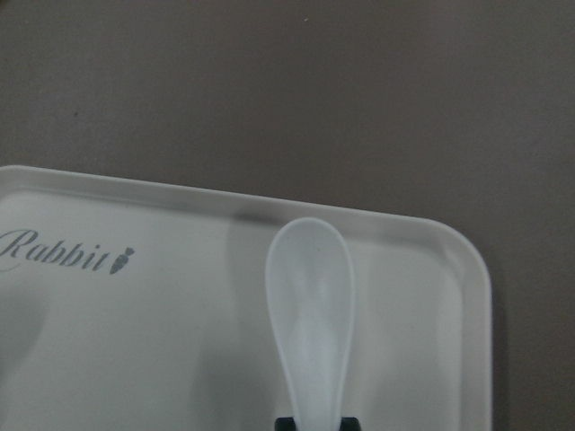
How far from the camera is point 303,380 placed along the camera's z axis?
19.5 centimetres

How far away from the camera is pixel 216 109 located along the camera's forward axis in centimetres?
28.3

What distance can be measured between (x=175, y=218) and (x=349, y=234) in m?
0.102

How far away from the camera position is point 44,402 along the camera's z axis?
8.01 inches

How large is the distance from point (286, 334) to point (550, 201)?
0.552 feet

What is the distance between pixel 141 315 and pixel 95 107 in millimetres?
157

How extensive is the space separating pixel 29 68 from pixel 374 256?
0.288 m

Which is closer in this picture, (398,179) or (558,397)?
(558,397)

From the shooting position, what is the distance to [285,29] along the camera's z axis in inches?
12.44

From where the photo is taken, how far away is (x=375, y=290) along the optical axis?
220mm

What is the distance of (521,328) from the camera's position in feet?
0.682

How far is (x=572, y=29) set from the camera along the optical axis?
30.0 cm

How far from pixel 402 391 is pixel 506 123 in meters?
0.179

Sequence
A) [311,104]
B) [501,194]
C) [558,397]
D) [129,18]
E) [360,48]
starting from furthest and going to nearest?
[129,18] → [360,48] → [311,104] → [501,194] → [558,397]

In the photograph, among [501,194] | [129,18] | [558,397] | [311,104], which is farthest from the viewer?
[129,18]

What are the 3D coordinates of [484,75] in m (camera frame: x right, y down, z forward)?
(0.134, -0.097, 0.284)

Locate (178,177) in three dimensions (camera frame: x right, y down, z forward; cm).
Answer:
(-6.8, -2.5, 26.0)

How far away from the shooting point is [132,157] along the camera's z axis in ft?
0.882

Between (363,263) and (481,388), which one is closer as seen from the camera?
(481,388)

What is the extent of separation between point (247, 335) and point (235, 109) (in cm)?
15.1

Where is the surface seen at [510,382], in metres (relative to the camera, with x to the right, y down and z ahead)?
(0.105, 0.078, 0.197)

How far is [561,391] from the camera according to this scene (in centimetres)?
19.4

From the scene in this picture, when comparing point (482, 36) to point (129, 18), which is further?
point (129, 18)
